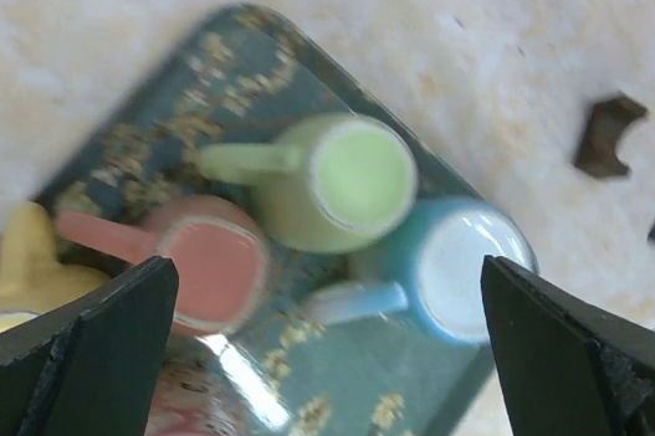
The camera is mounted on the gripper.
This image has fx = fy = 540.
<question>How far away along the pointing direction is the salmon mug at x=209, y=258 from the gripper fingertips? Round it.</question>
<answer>approx. 2 inches</answer>
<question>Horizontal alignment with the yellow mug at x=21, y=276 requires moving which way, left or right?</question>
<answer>left</answer>
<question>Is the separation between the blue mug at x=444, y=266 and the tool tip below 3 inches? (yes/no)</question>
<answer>no</answer>
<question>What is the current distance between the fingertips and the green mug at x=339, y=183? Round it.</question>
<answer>approx. 5 inches</answer>
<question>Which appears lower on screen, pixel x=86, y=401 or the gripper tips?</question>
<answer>pixel x=86, y=401</answer>
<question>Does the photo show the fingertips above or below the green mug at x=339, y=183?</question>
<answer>below</answer>
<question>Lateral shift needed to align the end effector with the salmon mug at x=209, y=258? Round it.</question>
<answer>2 inches left</answer>
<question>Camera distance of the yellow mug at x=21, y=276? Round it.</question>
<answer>approx. 9 inches</answer>
